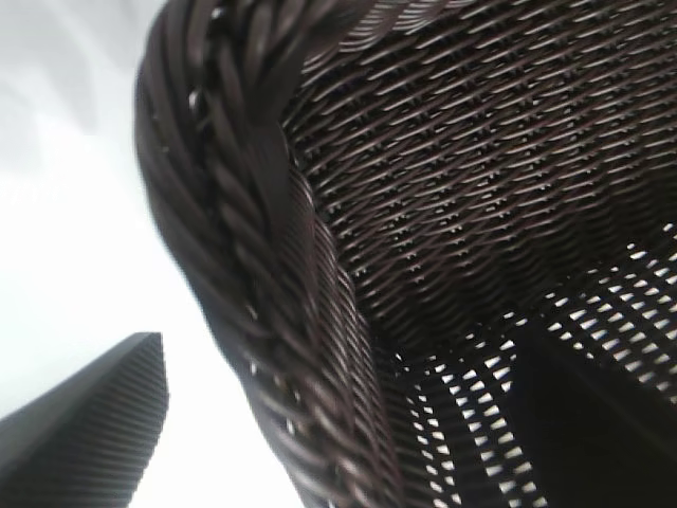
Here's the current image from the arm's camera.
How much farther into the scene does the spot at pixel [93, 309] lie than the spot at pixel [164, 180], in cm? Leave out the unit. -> 11.8
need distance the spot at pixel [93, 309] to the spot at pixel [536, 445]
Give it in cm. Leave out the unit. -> 16.5
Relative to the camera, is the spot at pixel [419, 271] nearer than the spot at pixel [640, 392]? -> no
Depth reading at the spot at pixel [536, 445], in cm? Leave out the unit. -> 11.4
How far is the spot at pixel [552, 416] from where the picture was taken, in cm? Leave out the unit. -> 10.8
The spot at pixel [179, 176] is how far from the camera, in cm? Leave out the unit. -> 8.9
